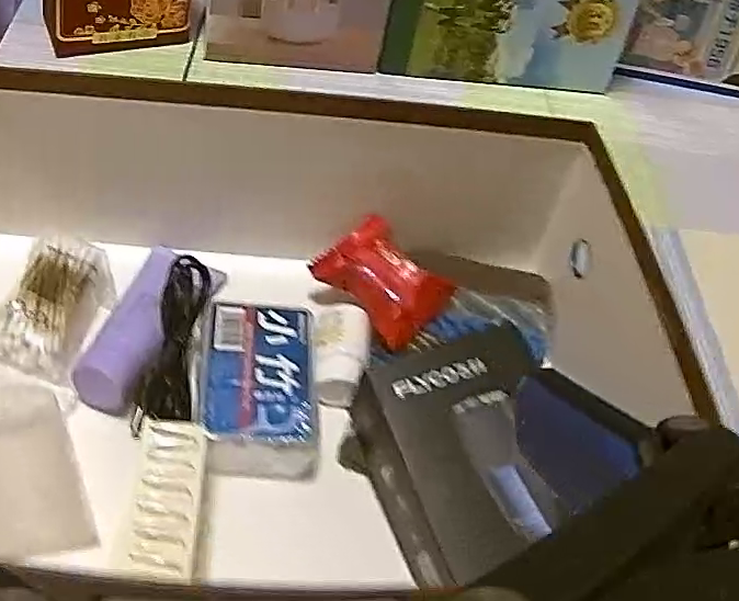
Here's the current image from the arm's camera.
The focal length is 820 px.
### Out of pixel (159,48) and pixel (151,238), which is closer in?
pixel (151,238)

### Less than 900 mm between the lens and pixel (459,246)?
Yes

### Let me know the depth of pixel (273,385). [millimeters] Just the number.
377

### Compute the depth of pixel (400,150) in camera coordinates. [millimeters] Just the number.
415

### Where along the depth axis is pixel (421,147), counting from the camera, in millimeters? Just the number.
415

### distance pixel (459,246) and pixel (421,147)
[millimeters] Just the number.
79

### Tell me the distance from the viewpoint to pixel (361,67). [millimeters] Just the number.
612

